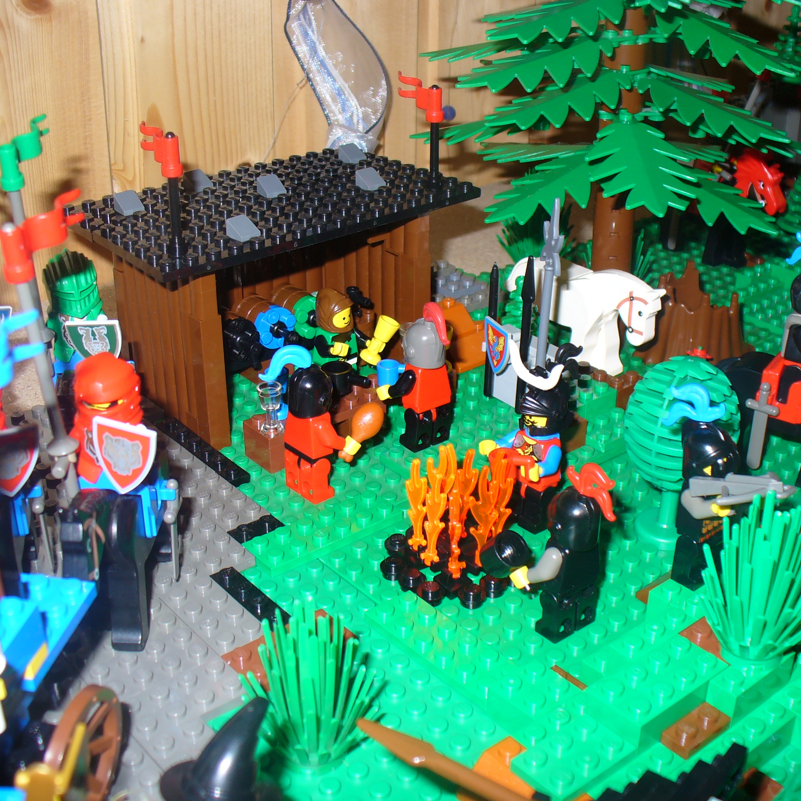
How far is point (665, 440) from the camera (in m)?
0.314
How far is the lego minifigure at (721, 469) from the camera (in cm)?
29.5
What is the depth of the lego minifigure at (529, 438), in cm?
33.5
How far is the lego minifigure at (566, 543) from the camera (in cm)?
29.4
